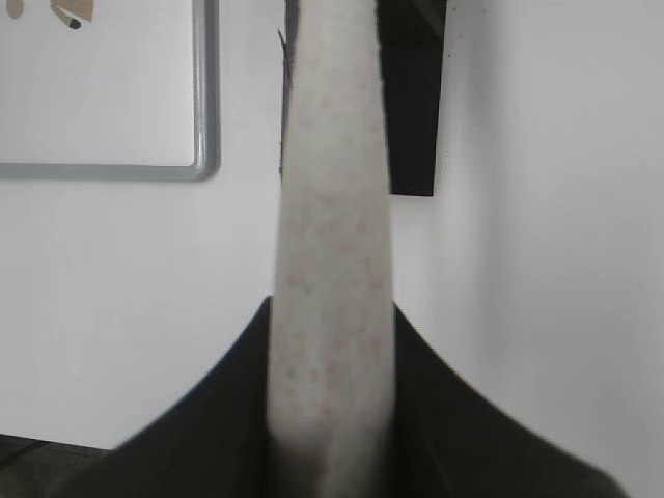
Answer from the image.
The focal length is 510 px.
How much farther the point at [569, 237] is than the pale handle @ [332, 259] from the camera: 17.4 centimeters.
From the lens, the point at [319, 271] is about 7.9 centimeters away.
From the viewpoint of this photo, the point at [144, 91] is 27.2 centimeters away.
The camera is separated from the point at [472, 93] by 25.2 centimeters.
The z-distance from the camera to the point at [407, 91] is 25.3 centimeters.
Measured from the camera, the point at [593, 210] is 24.9 centimeters away.
From where the picture was taken, the point at [492, 206] is about 25.7 centimeters away.
